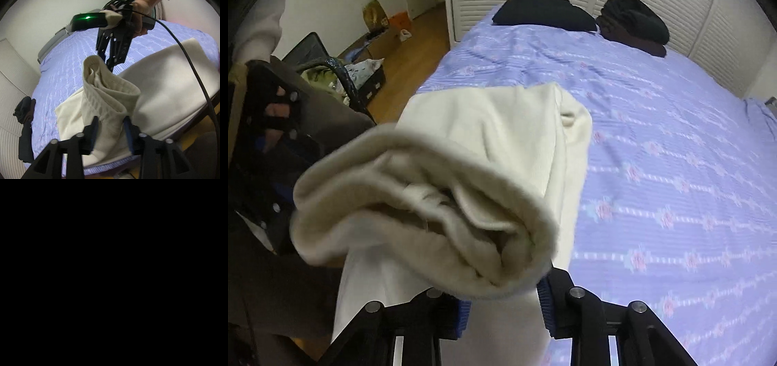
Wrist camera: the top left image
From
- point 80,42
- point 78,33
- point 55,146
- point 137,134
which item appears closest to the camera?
point 55,146

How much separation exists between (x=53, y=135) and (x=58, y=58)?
1076 mm

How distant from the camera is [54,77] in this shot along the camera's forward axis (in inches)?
24.40

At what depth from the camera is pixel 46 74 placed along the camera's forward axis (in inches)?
34.77

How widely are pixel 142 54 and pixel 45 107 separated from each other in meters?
0.570

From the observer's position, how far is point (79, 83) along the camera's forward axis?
1.246 feet

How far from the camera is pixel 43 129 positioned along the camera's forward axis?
34.3 centimetres

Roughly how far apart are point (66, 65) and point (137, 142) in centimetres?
71.6

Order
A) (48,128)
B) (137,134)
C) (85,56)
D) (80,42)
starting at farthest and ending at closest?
(80,42) → (85,56) → (48,128) → (137,134)

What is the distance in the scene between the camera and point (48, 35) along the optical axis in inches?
63.78

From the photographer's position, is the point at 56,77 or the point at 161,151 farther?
the point at 56,77

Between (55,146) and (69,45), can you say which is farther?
(69,45)

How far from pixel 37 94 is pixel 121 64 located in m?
0.818

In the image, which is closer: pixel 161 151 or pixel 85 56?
pixel 161 151

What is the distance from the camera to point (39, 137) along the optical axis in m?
0.331

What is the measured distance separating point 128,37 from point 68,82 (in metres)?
0.410

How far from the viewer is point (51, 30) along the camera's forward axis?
5.127 ft

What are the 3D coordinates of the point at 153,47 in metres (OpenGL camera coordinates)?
(0.182, 0.181, -0.325)

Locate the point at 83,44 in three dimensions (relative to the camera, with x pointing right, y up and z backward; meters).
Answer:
(-0.256, 0.439, -0.780)

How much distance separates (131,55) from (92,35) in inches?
31.10

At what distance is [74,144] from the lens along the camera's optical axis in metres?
0.061

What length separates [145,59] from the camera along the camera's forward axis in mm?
236

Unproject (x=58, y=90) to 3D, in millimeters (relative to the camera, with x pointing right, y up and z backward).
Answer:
(-296, 2, -456)
